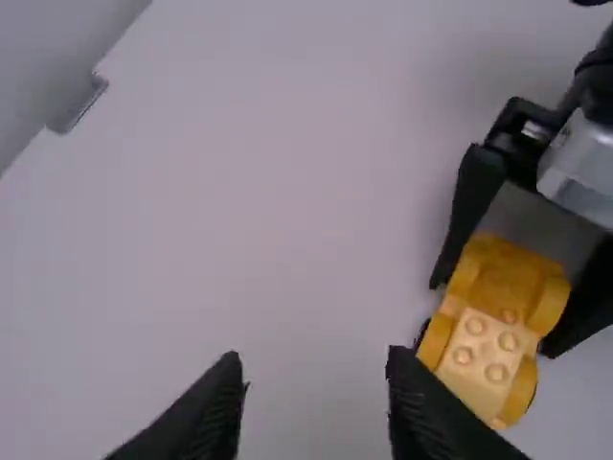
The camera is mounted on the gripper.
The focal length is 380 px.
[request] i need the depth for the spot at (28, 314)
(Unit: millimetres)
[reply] 278
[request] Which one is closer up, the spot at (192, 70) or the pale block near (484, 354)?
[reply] pale block near (484, 354)
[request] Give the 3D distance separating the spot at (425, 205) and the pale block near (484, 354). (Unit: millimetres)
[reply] 105
